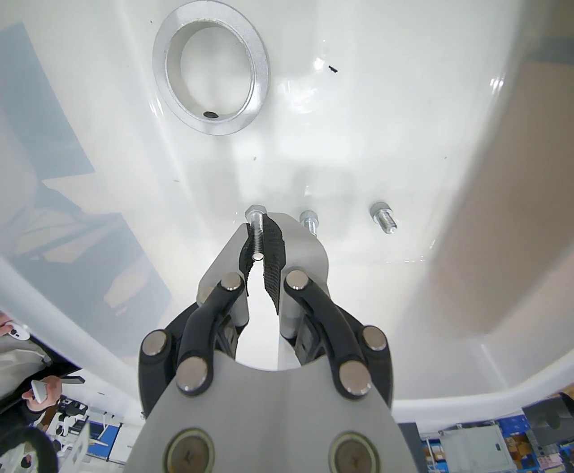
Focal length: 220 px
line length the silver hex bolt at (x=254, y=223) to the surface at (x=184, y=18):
4 inches
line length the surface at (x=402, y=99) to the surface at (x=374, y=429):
5 inches
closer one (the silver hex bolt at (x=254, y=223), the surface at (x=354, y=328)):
the surface at (x=354, y=328)
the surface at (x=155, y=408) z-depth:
2 inches
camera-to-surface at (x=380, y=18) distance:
3 inches
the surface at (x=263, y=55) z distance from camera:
3 inches
